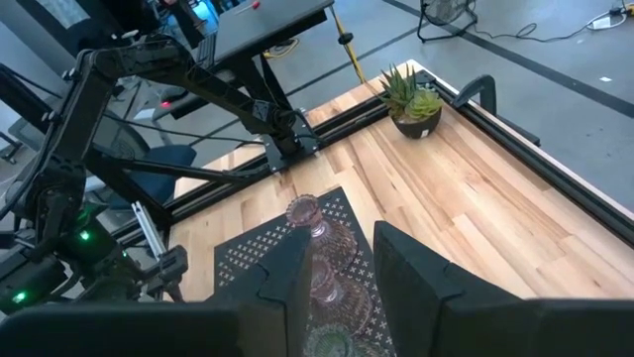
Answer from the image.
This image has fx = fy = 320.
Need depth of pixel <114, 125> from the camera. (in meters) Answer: Approximately 2.062 meters.
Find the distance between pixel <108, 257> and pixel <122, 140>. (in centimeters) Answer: About 197.3 centimeters apart.
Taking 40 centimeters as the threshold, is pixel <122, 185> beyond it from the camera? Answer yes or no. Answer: yes
